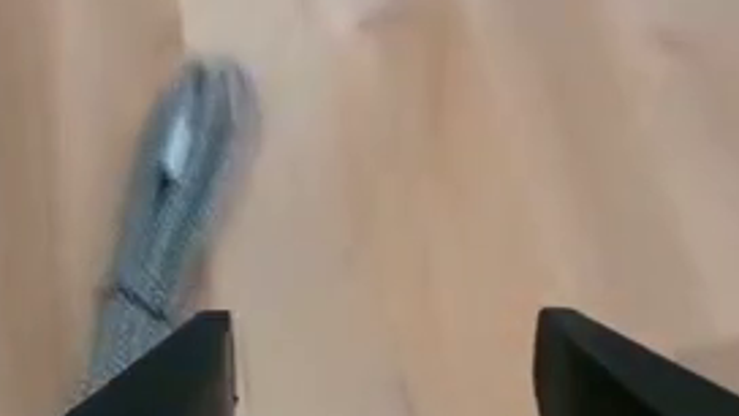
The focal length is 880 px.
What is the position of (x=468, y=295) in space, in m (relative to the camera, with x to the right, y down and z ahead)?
(0.026, 0.023, 0.237)

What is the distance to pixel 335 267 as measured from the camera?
246mm

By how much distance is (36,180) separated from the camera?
0.898 ft

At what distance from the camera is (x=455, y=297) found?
23.7 cm

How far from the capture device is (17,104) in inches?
11.37

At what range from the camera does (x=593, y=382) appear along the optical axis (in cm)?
9.0

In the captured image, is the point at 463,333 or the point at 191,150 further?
the point at 191,150

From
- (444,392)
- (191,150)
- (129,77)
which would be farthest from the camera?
(129,77)

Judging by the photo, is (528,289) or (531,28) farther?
(531,28)

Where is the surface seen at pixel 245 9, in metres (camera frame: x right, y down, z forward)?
(-0.041, -0.066, 0.292)

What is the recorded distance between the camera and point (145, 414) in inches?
2.96

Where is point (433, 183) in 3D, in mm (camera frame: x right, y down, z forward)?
(18, -7, 253)

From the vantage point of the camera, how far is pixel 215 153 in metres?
0.261

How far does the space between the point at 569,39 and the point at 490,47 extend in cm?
2.3

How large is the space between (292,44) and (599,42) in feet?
0.309

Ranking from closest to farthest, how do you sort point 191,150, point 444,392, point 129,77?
1. point 444,392
2. point 191,150
3. point 129,77

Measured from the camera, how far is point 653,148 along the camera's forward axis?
248 mm

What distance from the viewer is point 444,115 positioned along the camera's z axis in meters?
0.263

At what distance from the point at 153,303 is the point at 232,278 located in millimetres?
23

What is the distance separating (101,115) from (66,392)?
0.090 meters

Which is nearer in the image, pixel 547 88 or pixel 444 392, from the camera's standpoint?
pixel 444 392

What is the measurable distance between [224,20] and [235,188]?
6.4cm
